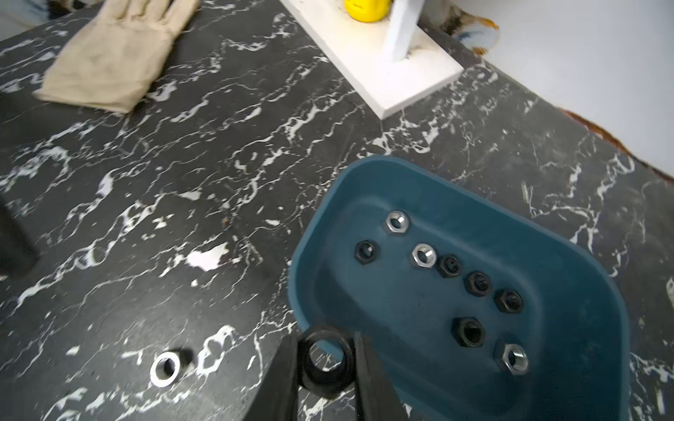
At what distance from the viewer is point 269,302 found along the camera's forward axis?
232 millimetres

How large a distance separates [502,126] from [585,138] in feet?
0.382

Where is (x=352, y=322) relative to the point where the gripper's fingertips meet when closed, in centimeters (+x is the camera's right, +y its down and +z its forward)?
(2.4, 4.7, 13.0)

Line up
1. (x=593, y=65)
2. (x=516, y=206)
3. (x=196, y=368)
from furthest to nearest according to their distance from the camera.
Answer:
(x=593, y=65)
(x=516, y=206)
(x=196, y=368)

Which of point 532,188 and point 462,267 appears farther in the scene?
point 532,188

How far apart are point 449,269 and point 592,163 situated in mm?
261

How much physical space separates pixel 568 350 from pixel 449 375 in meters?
0.099

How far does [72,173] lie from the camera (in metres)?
0.273

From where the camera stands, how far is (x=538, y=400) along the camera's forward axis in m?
0.202

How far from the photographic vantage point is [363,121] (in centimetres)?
32.2

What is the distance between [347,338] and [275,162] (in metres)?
0.239

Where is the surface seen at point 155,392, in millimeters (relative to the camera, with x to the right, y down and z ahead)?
(-146, 143, 201)

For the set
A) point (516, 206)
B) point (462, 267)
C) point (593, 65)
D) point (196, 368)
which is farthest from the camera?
point (593, 65)

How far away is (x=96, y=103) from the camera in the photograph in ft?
0.992

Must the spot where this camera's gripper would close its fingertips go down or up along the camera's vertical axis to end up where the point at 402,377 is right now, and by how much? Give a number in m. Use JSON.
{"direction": "down", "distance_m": 0.085}

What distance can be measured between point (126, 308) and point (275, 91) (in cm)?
29.3

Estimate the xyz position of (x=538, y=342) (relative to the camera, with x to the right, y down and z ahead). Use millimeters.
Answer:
(200, 114, 222)

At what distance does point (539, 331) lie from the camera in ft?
0.741

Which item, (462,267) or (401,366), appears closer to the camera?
(401,366)

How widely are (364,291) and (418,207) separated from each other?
0.329 ft

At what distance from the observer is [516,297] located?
0.763 feet

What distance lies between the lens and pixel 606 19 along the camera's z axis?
0.288 meters

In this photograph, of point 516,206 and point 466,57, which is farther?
point 466,57

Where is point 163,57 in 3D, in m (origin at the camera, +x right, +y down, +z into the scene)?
(-0.233, -0.207, 0.336)

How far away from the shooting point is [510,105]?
346 mm

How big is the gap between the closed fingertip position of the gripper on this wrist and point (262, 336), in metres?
0.150

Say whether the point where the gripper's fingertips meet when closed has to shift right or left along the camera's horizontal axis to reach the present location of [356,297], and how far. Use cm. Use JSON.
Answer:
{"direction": "right", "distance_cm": 2.8}
